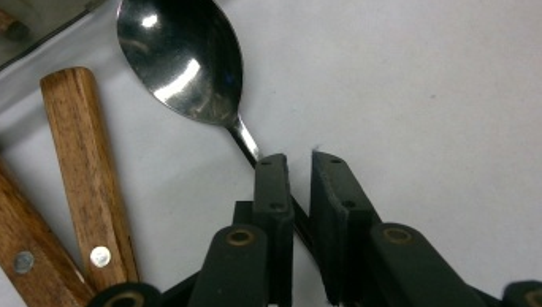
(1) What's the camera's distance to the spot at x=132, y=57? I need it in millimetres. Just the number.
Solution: 98
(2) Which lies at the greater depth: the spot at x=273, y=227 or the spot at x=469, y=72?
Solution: spot at x=469, y=72
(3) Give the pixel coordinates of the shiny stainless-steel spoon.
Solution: x=181, y=51
